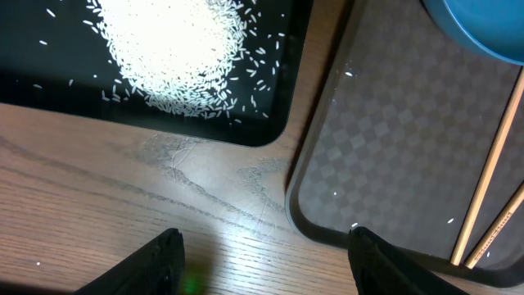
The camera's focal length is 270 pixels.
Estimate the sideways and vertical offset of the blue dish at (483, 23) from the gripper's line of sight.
195 mm to the right, 69 mm up
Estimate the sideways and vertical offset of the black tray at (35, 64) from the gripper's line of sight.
188 mm to the left, 39 mm up
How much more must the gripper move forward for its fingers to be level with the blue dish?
188 mm
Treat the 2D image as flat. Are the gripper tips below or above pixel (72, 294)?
above
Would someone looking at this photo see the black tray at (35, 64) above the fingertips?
yes
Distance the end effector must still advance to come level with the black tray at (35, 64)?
154 mm
